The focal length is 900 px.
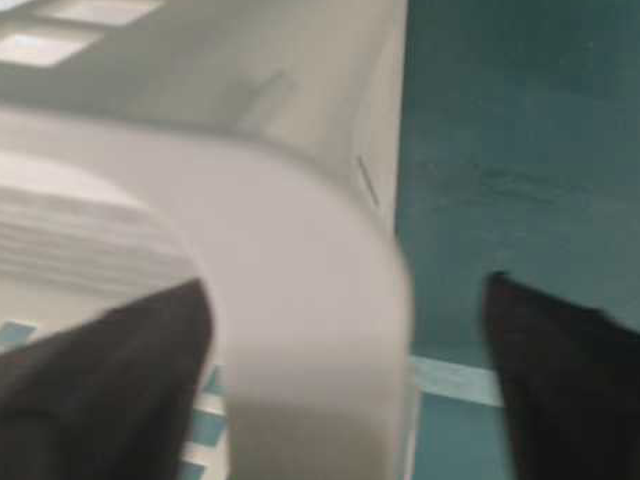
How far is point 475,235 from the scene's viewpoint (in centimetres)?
21.4

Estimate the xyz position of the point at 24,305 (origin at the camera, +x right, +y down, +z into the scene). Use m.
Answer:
(-0.082, 0.018, 0.250)

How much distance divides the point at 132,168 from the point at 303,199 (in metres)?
0.016

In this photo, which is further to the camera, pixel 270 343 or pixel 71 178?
pixel 71 178

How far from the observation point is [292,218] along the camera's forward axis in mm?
81

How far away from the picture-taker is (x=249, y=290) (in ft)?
0.289

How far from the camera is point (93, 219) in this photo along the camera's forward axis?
9.31 inches

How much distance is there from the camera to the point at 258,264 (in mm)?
86

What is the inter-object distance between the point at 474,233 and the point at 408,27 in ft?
0.170

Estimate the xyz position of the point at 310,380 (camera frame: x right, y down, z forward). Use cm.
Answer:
(-0.1, 1.5, 9.3)

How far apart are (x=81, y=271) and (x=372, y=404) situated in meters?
0.171

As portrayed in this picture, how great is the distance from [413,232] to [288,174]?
5.54 inches

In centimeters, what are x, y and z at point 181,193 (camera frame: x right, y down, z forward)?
(-1.1, -0.4, 7.1)

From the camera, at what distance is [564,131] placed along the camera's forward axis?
0.193 meters

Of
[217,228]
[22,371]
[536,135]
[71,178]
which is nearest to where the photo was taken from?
[217,228]

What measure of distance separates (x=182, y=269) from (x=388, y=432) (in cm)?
16.2

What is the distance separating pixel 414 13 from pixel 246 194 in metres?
0.121

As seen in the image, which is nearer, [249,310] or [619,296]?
[249,310]

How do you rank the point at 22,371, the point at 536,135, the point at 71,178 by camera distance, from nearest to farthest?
the point at 22,371, the point at 536,135, the point at 71,178

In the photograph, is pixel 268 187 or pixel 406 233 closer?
pixel 268 187

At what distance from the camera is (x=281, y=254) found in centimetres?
8.4

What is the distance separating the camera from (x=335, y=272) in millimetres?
85

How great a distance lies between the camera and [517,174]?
0.202 metres
